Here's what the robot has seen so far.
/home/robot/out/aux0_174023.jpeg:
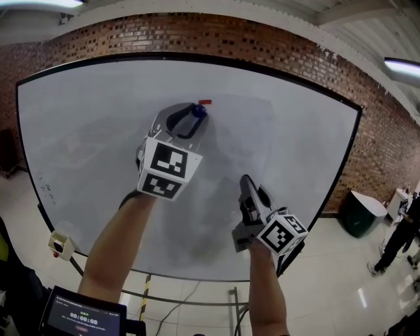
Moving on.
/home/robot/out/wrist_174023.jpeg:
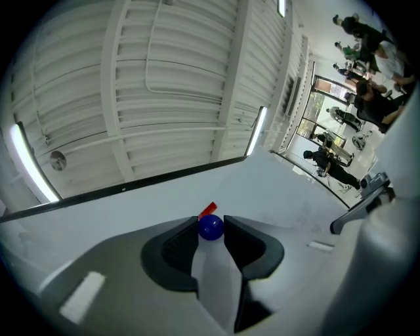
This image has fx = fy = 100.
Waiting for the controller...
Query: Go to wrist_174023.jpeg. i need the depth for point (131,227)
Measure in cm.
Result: approximately 8.9 centimeters
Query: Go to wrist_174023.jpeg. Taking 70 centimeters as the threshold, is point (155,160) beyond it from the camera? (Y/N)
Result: Y
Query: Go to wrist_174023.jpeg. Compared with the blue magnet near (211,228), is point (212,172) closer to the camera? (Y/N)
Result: N
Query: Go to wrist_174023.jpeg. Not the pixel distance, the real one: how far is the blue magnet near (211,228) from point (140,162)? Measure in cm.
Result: approximately 153.8 centimeters
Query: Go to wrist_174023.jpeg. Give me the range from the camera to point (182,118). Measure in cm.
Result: approximately 125.6 centimeters
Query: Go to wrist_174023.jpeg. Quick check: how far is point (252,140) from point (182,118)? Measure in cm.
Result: approximately 134.4 centimeters
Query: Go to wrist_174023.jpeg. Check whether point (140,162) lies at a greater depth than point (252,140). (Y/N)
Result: N
